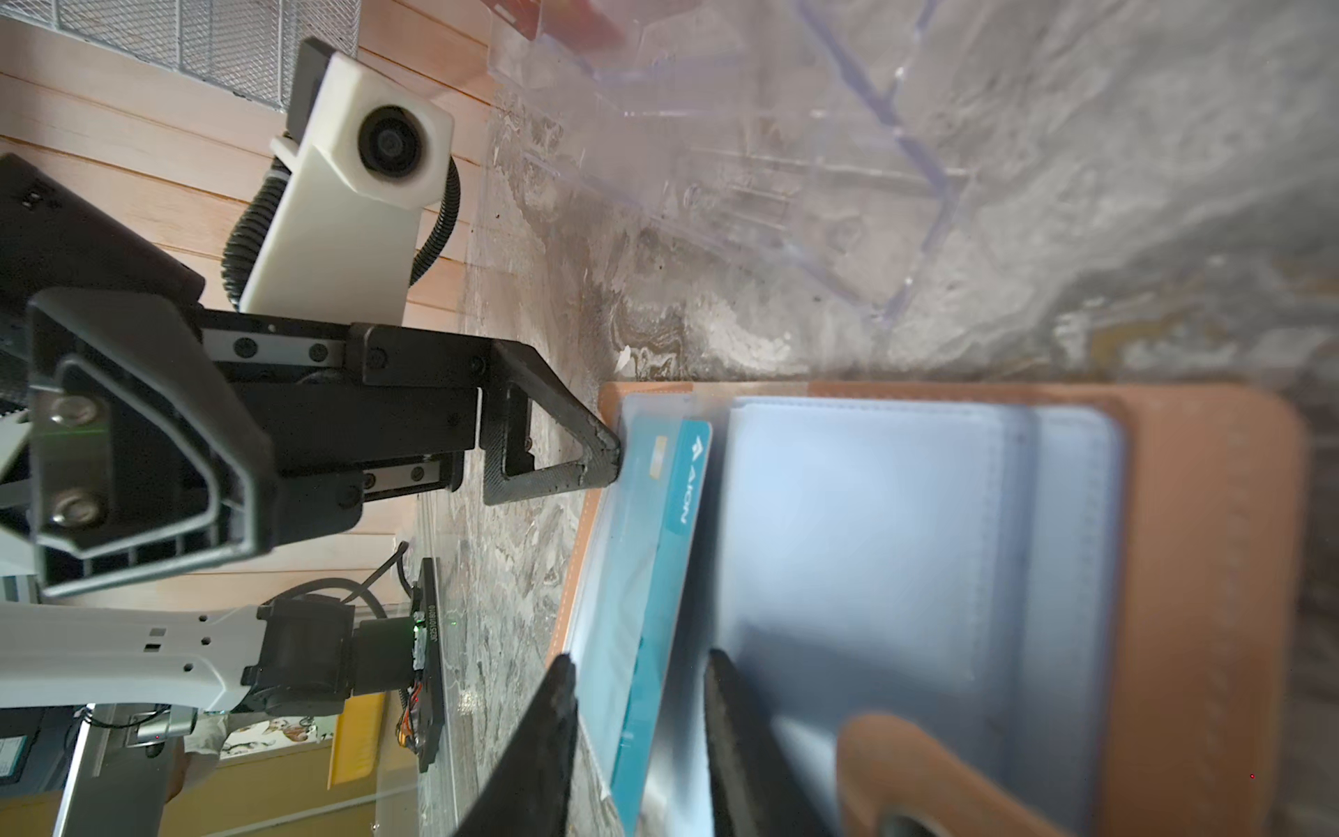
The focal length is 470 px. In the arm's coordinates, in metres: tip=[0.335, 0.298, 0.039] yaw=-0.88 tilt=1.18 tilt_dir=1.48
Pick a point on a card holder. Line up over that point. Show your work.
Card holder: pixel (1195, 579)
Where the gripper would land: (744, 664)
Gap right in the image ≈ 0.074 m
Gap up in the image ≈ 0.022 m
Image right, in the arm's axes = (cos(yaw), sin(yaw)) = (cos(-0.88), sin(-0.88)) = (0.637, -0.771)
Image up, in the arm's axes = (-sin(yaw), cos(yaw)) = (0.771, 0.637)
Move = gap right × image right + gap up × image up = 0.074 × (0.637, -0.771) + 0.022 × (0.771, 0.637) = (0.064, -0.043) m
Target = tip + move = (0.335, 0.298) + (0.064, -0.043) = (0.399, 0.255) m
Length of the move = √(0.064² + (-0.043)²) = 0.077 m
Already lined up (within 0.02 m)? 0.077 ≥ 0.02, so no
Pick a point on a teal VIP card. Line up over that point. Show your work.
Teal VIP card: pixel (662, 566)
Where the gripper would land: (744, 664)
Gap right in the image ≈ -0.010 m
Gap up in the image ≈ 0.020 m
Image right, in the arm's axes = (cos(yaw), sin(yaw)) = (cos(-0.88), sin(-0.88)) = (0.637, -0.771)
Image up, in the arm's axes = (-sin(yaw), cos(yaw)) = (0.771, 0.637)
Move = gap right × image right + gap up × image up = -0.010 × (0.637, -0.771) + 0.020 × (0.771, 0.637) = (0.009, 0.020) m
Target = tip + move = (0.335, 0.298) + (0.009, 0.020) = (0.344, 0.318) m
Length of the move = √(0.009² + 0.020²) = 0.022 m
Already lined up (within 0.02 m)? 0.022 ≥ 0.02, so no
